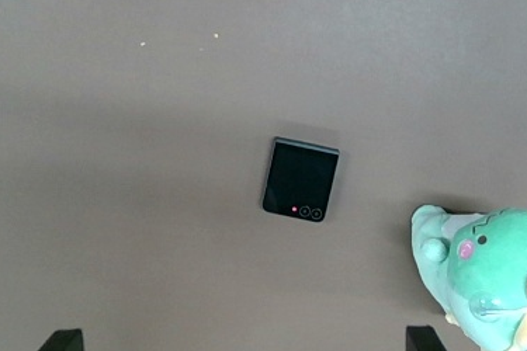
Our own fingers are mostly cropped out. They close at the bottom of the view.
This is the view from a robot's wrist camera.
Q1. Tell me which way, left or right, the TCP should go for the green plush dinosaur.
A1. Right

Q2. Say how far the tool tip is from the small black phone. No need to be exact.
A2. ~17 inches

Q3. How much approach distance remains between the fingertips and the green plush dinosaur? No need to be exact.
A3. ~10 inches

